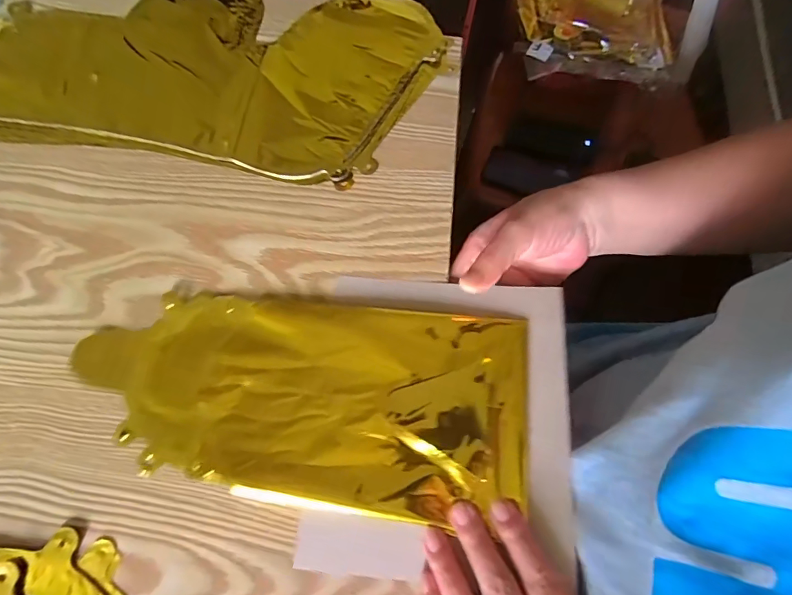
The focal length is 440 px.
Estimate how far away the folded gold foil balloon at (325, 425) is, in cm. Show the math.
Opposite edges: (73, 372), (527, 420)
Actual size ≈ 30.8 cm
Size in pixels = √((527 − 73)² + (420 − 372)²) = 457 px
Distance = focal length × actual size / size in pixels = 440 × 30.8 / 457 = 29.7 cm
